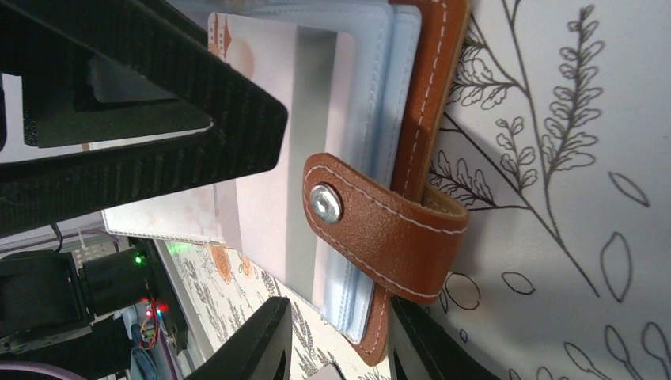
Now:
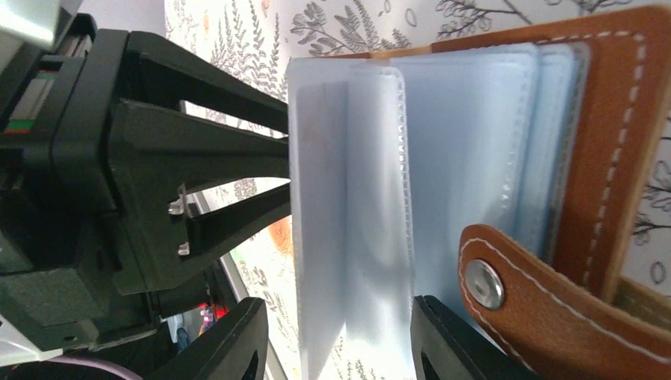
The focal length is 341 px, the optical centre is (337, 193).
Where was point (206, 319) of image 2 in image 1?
[149, 313]
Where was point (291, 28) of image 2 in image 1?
hidden
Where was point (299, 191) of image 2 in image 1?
moved
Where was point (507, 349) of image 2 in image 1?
on the gripper
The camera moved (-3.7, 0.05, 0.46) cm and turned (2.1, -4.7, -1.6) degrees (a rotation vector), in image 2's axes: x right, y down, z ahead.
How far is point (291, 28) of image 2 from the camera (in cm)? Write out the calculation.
Same point in image 1: hidden, so can't triangulate
Estimated depth ≈ 17.9 cm
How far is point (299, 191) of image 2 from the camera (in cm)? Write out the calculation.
Same point in image 1: it moved, so can't triangulate
Estimated depth ≈ 8.8 cm
